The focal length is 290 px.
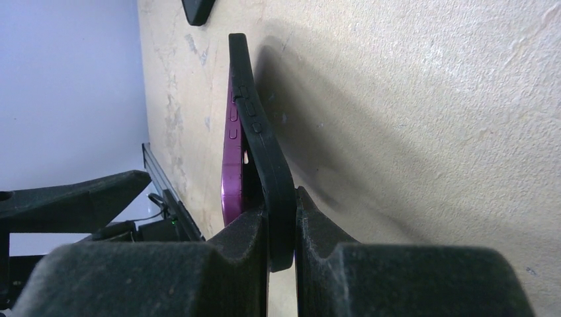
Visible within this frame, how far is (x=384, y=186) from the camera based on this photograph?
0.144 metres

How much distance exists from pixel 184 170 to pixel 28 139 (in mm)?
353

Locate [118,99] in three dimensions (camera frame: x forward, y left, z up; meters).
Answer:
(0.593, 0.350, 0.133)

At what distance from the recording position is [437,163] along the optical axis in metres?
0.120

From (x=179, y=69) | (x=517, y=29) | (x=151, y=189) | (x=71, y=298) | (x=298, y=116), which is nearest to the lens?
(x=71, y=298)

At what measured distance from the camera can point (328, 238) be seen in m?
0.082

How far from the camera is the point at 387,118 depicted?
0.136 m

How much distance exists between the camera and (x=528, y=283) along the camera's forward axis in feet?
0.329

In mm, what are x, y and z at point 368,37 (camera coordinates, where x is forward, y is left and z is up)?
(136, -40, 60)

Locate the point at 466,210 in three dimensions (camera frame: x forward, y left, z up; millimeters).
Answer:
(113, -72, -19)

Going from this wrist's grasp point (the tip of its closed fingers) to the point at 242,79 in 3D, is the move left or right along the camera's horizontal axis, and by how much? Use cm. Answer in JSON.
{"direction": "left", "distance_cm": 2.0}

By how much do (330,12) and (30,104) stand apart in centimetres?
61.2

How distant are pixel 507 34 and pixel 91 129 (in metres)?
0.691

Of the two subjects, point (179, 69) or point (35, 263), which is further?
point (179, 69)

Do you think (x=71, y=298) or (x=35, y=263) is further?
(x=35, y=263)

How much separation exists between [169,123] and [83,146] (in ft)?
0.891

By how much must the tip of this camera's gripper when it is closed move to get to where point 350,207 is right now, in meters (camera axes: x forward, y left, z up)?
(0.016, -0.039, -0.010)

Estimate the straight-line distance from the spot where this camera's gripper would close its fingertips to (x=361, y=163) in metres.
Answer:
0.045

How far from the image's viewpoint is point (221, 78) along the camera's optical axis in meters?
0.277

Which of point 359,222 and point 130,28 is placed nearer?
point 359,222

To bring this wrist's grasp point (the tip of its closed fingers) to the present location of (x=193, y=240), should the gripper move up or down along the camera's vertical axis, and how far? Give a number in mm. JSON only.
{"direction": "down", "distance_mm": 100}

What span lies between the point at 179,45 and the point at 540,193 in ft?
1.245

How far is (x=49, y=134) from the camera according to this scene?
0.554 m

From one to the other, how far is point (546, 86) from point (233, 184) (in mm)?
106

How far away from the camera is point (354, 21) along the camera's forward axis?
0.141 metres

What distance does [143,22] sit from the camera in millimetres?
498

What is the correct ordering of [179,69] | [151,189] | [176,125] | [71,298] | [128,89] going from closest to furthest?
[71,298]
[179,69]
[176,125]
[128,89]
[151,189]
